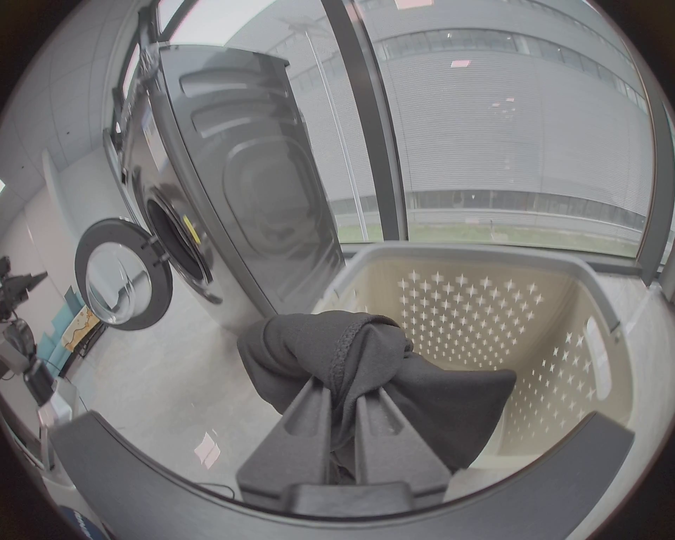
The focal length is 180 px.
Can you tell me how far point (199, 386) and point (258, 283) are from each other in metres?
0.605

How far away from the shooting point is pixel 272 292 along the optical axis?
0.392m

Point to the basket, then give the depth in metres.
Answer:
[492,303], 0.265 metres

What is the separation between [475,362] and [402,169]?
68.4 cm

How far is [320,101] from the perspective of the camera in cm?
56.0

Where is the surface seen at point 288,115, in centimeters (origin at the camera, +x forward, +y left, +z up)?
(38.0, 13.0, 40.1)

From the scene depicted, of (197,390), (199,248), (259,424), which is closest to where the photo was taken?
(199,248)

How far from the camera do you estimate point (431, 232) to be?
752mm

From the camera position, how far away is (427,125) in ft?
1.588

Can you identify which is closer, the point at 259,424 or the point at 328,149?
the point at 259,424

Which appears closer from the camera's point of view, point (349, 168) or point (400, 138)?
point (400, 138)

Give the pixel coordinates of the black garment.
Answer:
(365, 365)

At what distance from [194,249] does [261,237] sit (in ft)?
0.564

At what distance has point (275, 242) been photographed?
1.283 feet

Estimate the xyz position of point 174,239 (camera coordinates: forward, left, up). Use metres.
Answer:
(0.508, 0.584, 0.104)

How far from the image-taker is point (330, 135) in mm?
639

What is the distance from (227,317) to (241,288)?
326mm

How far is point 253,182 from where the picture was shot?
1.068 ft

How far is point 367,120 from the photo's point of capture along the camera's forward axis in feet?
1.562
